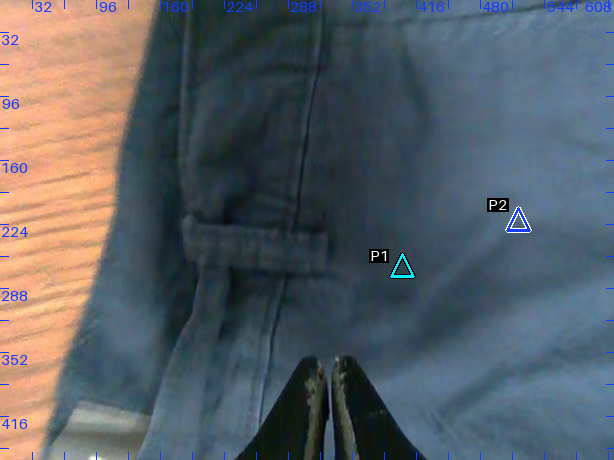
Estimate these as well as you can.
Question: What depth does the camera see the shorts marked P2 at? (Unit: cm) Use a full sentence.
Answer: From where the picture was taken, the shorts marked P2 is about 13.9 centimetres away.

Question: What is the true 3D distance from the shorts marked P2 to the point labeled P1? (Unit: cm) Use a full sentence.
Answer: The vector from the shorts marked P2 to the point labeled P1 has a length of 4.3 centimetres.

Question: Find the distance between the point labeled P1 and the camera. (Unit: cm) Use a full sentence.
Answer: From the lens, the point labeled P1 is about 14.0 centimetres away.

